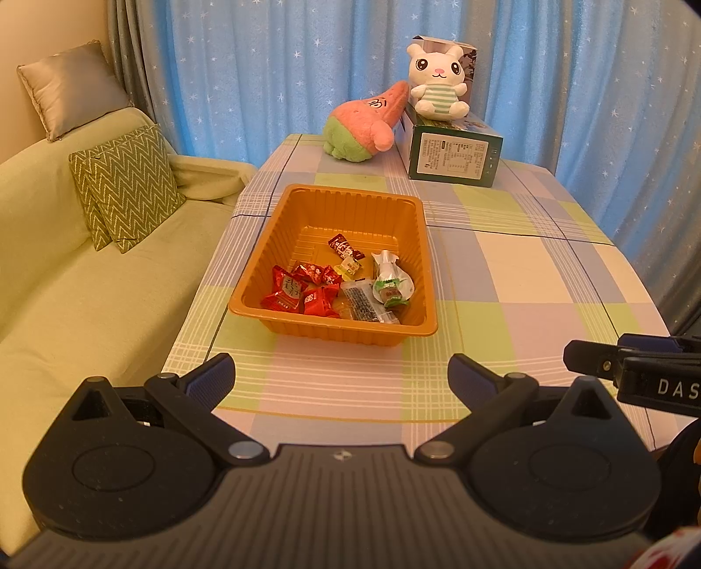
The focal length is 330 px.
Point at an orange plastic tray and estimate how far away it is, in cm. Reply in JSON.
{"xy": [376, 222], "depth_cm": 52.0}
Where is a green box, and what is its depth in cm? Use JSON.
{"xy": [461, 151], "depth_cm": 63.3}
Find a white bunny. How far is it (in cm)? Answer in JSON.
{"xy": [437, 74], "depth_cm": 56.5}
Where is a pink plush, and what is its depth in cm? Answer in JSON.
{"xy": [359, 127], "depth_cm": 67.0}
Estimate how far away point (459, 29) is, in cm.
68.7
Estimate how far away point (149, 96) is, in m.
1.108
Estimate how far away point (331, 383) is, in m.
0.336
